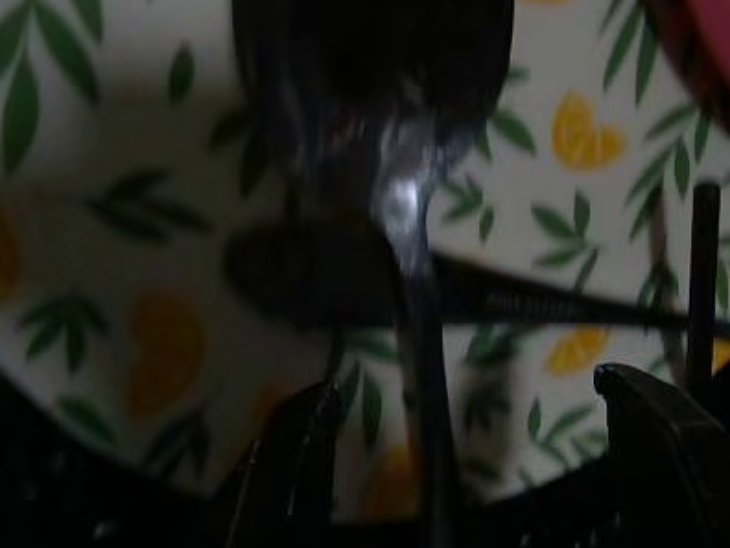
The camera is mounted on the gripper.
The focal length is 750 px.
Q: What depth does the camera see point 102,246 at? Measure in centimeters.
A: Point 102,246 sits about 11.6 centimeters away.
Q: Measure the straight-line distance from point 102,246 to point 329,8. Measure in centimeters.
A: Approximately 4.9 centimeters.
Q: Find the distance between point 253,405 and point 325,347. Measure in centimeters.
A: I get 1.7 centimeters.
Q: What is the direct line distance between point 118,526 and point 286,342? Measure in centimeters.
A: My estimate is 4.7 centimeters.
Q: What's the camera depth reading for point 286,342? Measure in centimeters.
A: The camera is 13.3 centimeters from point 286,342.
